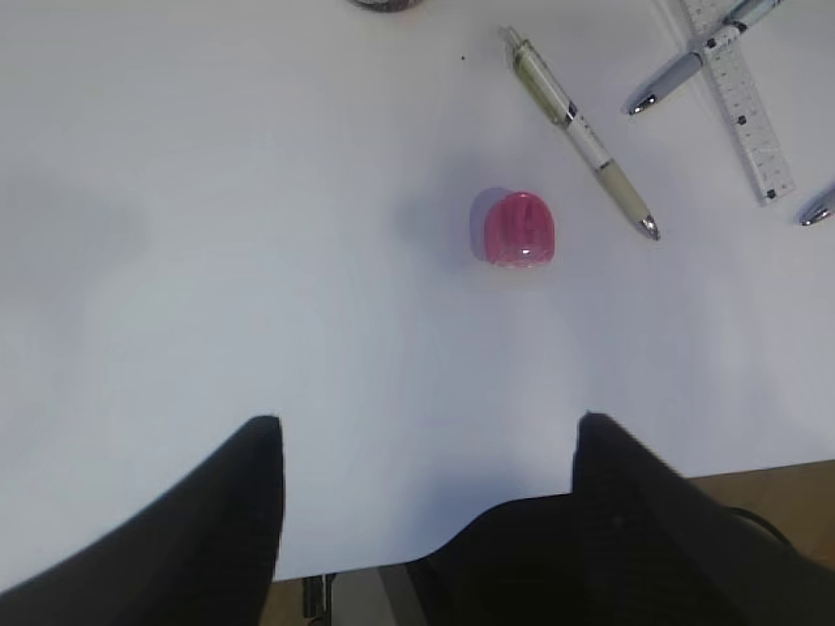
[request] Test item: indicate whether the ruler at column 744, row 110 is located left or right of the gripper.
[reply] Right.
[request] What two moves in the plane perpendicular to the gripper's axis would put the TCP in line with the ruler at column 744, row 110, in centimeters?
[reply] Right: 19.5 centimeters / up: 3.4 centimeters.
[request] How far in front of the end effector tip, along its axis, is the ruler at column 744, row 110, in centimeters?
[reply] ~31.1 centimeters.
